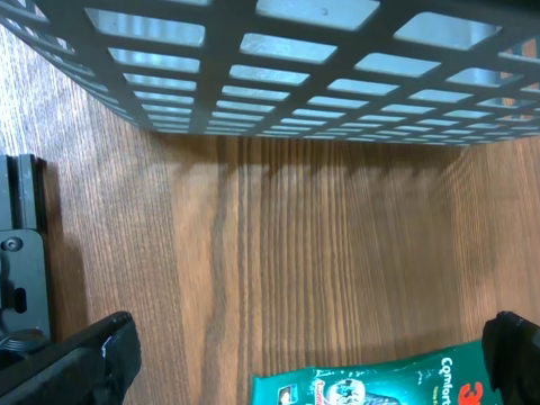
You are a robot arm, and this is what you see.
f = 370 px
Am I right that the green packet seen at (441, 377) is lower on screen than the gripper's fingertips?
yes
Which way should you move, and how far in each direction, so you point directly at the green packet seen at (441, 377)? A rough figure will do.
right 0.12 m, down 0.23 m
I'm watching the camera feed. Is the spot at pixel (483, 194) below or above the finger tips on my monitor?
above
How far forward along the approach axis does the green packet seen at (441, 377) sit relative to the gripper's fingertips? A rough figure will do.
0.17 m
